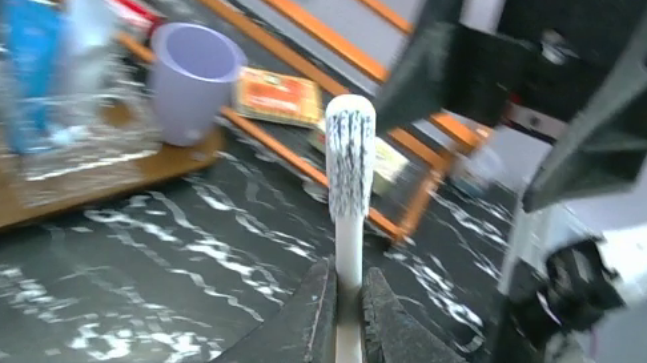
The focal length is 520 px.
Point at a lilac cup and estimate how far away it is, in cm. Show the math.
Pixel: (203, 55)
Edge pixels: (195, 143), (199, 25)
Span in pixels = √((199 - 195)² + (143 - 25)²) = 118 px
True span ≈ 11.7 cm
Depth = focal length × true span / span in pixels = 520 × 11.7 / 118 = 51.6 cm
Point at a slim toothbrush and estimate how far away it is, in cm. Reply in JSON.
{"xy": [352, 119], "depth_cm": 10.1}
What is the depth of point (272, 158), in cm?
62.8
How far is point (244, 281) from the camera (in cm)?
51.4
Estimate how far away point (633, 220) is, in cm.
84.0
